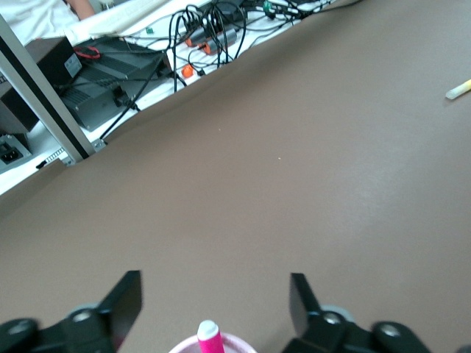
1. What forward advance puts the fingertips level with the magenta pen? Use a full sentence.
The gripper's remaining advance to be level with the magenta pen is 1.7 inches.
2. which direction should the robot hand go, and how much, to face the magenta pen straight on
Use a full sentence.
Pointing the fingers straight at the magenta pen calls for a shift of 0.4 inches to the left and 2.7 inches down.
